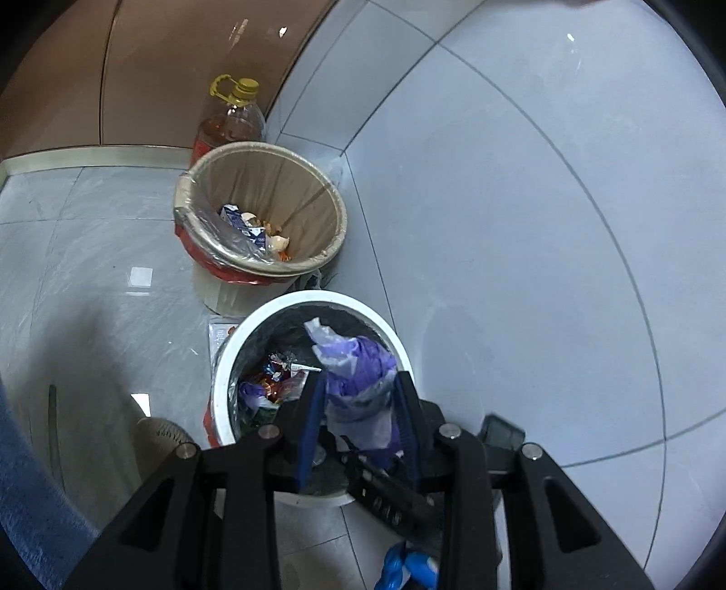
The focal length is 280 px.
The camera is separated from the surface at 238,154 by 401 millimeters.
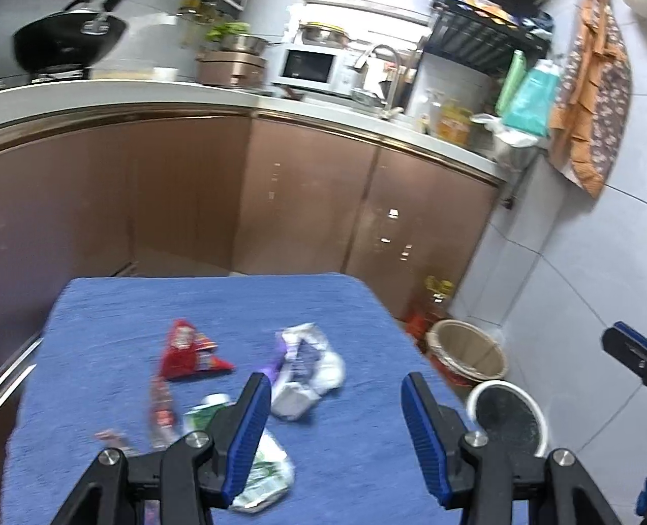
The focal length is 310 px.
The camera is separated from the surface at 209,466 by 65 millimeters.
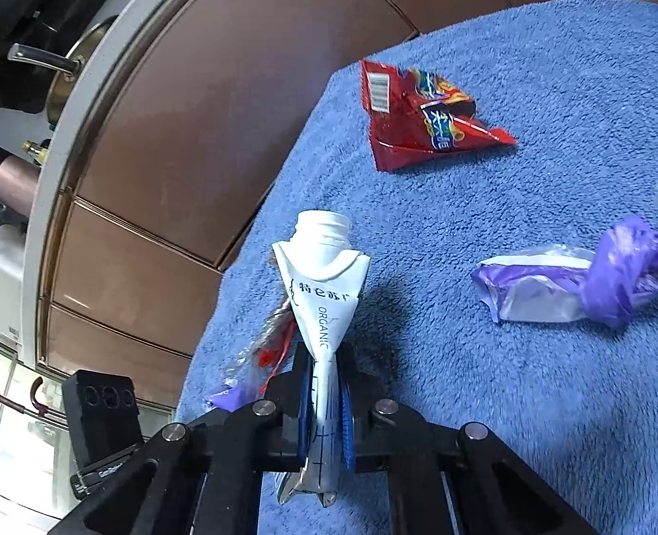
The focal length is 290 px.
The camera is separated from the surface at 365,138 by 255 millimeters.
